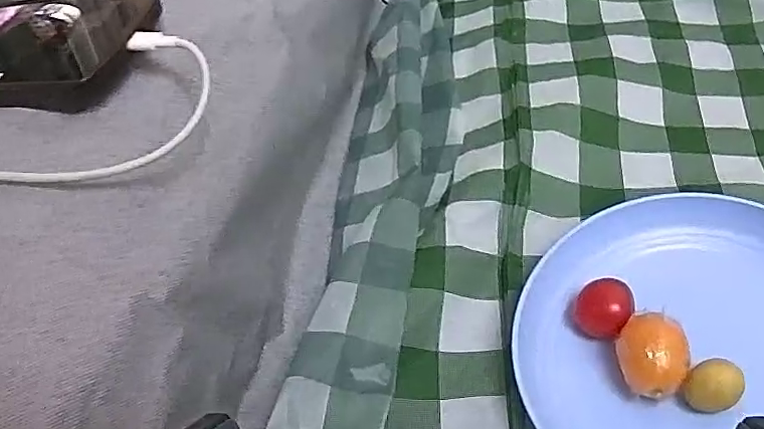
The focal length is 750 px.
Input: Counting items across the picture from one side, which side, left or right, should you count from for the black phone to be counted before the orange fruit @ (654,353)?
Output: left
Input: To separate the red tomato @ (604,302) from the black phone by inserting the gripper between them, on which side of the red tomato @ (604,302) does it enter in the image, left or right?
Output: left
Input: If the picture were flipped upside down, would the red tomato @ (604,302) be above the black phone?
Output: yes
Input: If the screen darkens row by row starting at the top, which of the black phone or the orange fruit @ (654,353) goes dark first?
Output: the black phone
